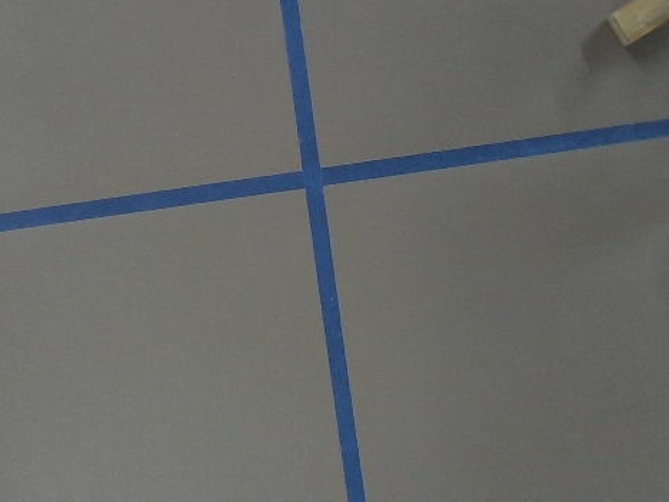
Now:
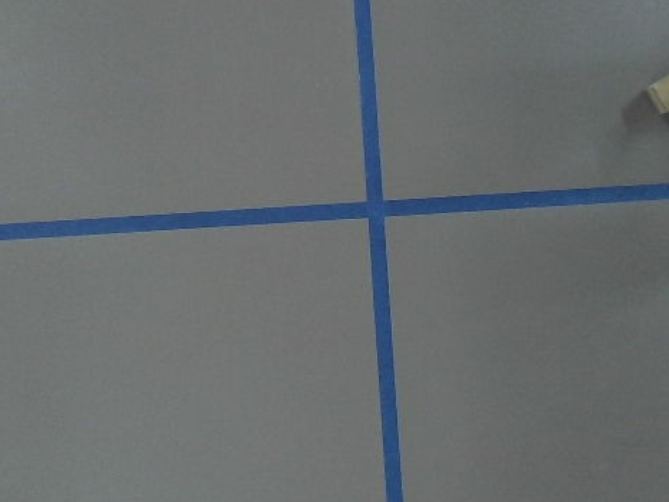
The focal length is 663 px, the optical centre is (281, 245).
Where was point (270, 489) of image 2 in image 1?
[222, 488]
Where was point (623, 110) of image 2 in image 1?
[582, 45]
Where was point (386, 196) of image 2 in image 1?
[323, 163]
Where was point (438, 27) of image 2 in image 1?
out of view
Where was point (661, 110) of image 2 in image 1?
[624, 42]
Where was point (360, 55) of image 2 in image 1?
[284, 6]
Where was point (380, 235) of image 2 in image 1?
[320, 206]
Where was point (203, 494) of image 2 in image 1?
[151, 497]
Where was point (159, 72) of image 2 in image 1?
[62, 44]
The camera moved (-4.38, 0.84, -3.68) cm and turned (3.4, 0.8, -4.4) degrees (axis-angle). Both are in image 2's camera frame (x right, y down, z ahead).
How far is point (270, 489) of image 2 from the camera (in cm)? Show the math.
Match in image 1: (222, 488)
Lens distortion: small
Without the rotation = (222, 488) rotated by (-3.4, -0.8, 4.4) degrees = (191, 528)
Parallax in x = 191 − 270 = -79 px
Pixels from centre = 191 − 281 = -90 px
Depth = (focal length × move right − pixels from centre × move ahead) / parallax = (663 × (-4.38) − (-90) × (-3.68)) / (-79) = (-2903.94 − 331.2) / (-79) = -3235.14 / (-79) = 41.0 cm
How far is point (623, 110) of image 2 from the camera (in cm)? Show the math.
Match in image 1: (582, 45)
Lens distortion: small
Without the rotation = (582, 45) rotated by (-3.4, -0.8, 4.4) degrees = (579, 111)
Parallax in x = 579 − 623 = -44 px
Pixels from centre = 579 − 281 = 298 px
Depth = (focal length × move right − pixels from centre × move ahead) / parallax = (663 × (-4.38) − 298 × (-3.68)) / (-44) = (-2903.94 − (-1096.64)) / (-44) = -1807.3 / (-44) = 41.1 cm
